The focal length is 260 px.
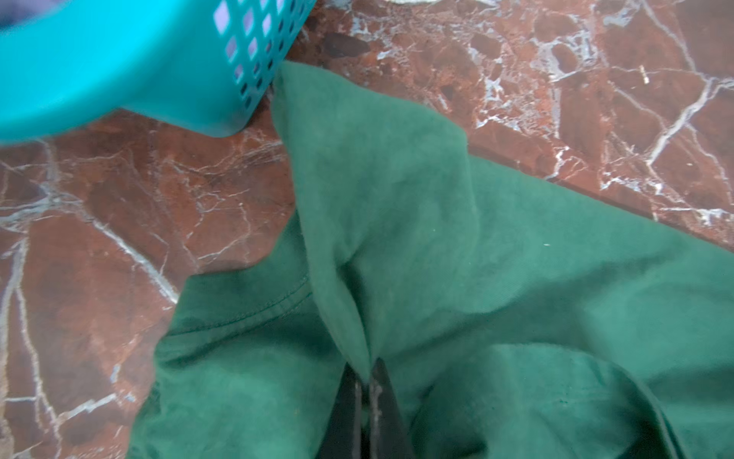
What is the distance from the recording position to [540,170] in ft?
0.524

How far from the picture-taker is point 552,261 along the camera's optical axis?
147 mm

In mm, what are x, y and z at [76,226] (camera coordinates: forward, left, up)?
(131, 147, 1)

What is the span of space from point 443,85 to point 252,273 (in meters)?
0.152

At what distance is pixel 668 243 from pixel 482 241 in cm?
12.4

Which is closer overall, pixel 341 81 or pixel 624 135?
pixel 341 81

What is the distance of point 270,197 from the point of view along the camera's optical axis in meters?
0.142

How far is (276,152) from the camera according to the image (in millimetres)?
144

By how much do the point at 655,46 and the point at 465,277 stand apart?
0.683 ft

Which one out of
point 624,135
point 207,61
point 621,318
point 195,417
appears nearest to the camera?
point 207,61

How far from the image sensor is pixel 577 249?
15.0 cm

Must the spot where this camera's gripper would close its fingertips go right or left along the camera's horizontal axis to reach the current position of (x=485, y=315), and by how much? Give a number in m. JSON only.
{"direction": "right", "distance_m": 0.064}

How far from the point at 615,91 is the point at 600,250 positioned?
0.337 feet

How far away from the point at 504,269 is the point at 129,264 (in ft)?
0.649

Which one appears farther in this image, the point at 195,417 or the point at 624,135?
the point at 624,135

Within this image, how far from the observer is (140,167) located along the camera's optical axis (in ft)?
0.445

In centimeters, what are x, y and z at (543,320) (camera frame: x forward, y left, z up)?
(13.8, -9.5, -4.6)

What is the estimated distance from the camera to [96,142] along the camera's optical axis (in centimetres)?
13.4

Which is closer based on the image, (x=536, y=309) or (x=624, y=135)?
(x=536, y=309)

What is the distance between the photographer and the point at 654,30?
7.01 inches

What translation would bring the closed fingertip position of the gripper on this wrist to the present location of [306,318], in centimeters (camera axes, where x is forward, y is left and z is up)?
(4.0, 3.0, 0.7)

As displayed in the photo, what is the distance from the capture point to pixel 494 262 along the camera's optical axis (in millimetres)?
141

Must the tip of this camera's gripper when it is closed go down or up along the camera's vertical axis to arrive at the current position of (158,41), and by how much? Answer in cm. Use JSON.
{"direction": "up", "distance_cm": 7.8}

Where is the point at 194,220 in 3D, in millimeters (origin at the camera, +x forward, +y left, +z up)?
(137, 91, 4)

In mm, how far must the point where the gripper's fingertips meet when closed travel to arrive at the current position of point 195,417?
91

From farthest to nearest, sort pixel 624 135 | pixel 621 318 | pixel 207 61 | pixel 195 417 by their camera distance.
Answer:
pixel 624 135 > pixel 621 318 > pixel 195 417 > pixel 207 61

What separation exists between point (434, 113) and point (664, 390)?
187 mm
